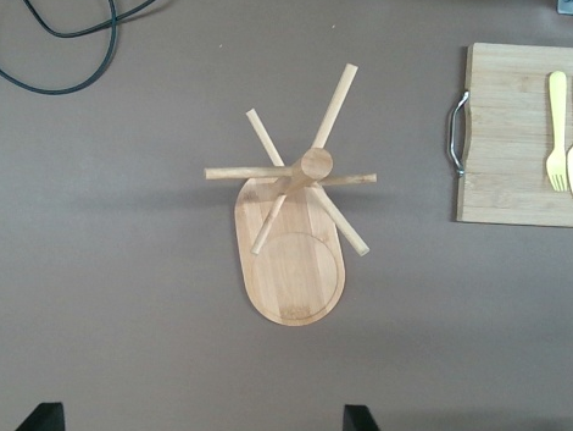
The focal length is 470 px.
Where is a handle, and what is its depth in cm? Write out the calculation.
Location: (558, 83)
Opposite edges: (557, 71), (557, 148)
Size in the image = 148 - 71 = 77 px
True size ≈ 10.1 cm
Depth = focal length × true size / size in the image = 470 × 10.1 / 77 = 61.6 cm
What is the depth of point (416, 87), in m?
0.648
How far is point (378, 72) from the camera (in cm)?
64.6
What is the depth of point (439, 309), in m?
0.663
